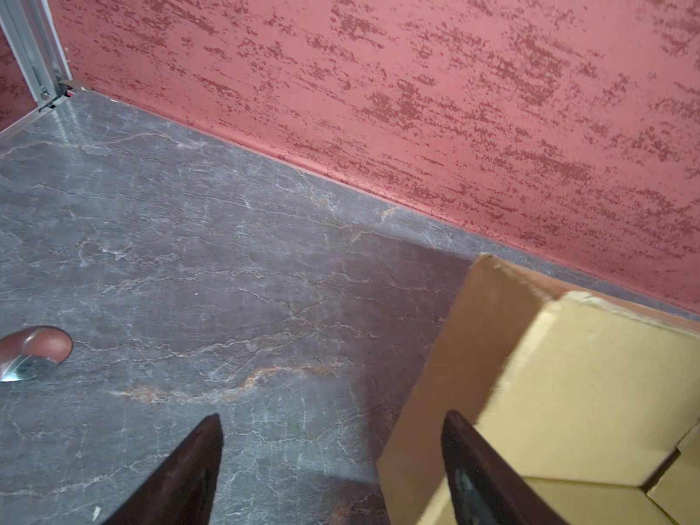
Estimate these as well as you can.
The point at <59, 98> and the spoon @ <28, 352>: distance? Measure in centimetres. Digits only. 34.1
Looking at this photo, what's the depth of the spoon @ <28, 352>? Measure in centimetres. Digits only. 19.5
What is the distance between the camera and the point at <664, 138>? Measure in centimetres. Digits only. 37.3
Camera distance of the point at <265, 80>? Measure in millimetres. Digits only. 360
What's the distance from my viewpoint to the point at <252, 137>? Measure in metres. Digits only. 0.420
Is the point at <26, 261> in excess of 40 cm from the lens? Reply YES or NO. NO
